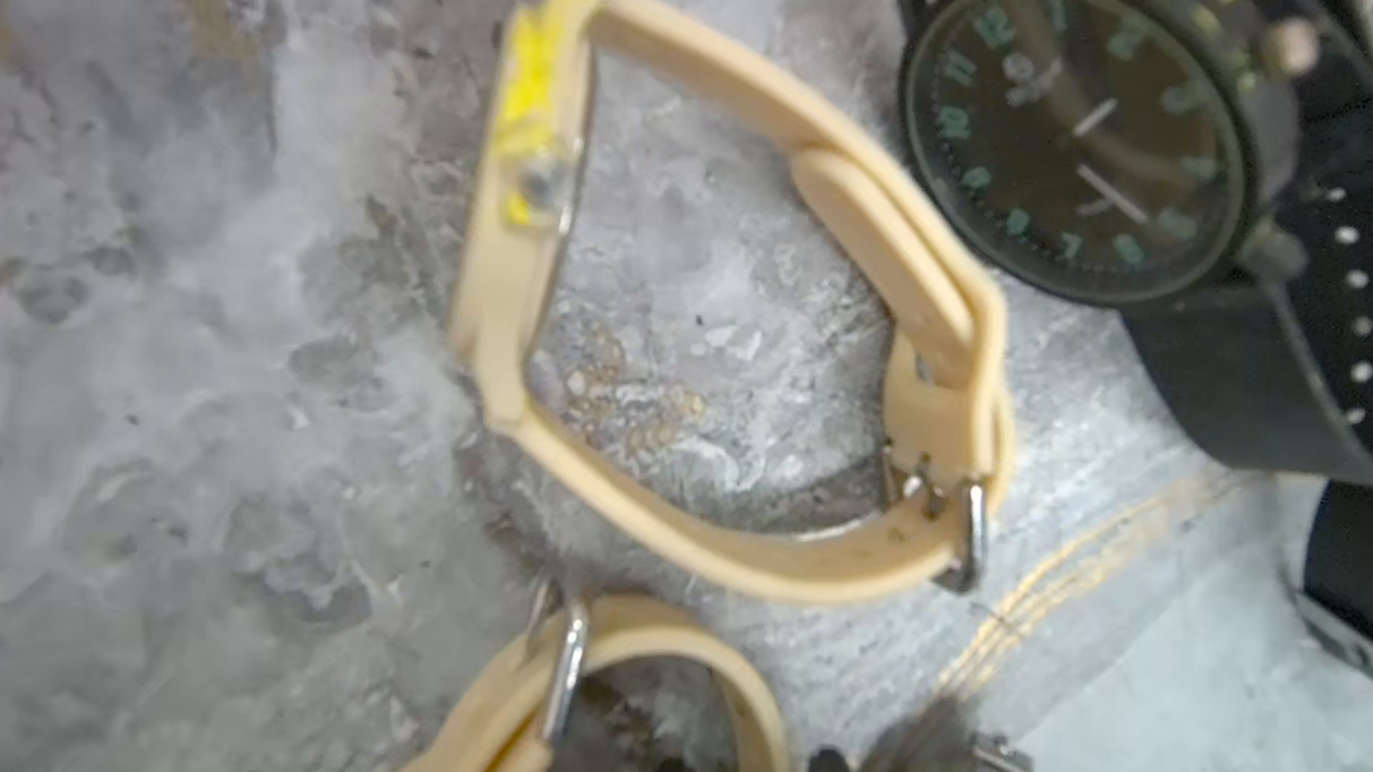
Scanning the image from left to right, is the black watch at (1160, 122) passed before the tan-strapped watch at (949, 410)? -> No
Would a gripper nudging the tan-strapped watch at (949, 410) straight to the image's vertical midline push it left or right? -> Left
